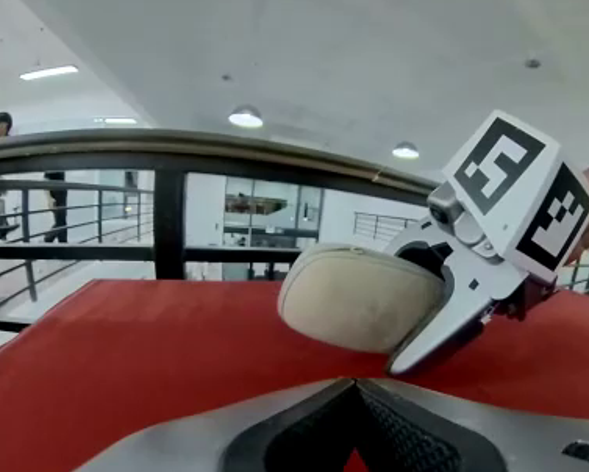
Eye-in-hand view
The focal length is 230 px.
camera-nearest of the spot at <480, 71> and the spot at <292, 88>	The spot at <480, 71>
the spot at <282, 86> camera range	450 cm
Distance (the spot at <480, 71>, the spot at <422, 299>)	493 cm
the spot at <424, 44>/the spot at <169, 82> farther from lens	The spot at <169, 82>
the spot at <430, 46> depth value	279 cm
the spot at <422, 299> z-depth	14 cm
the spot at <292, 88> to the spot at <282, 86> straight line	22 cm
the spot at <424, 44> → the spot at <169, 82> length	412 cm
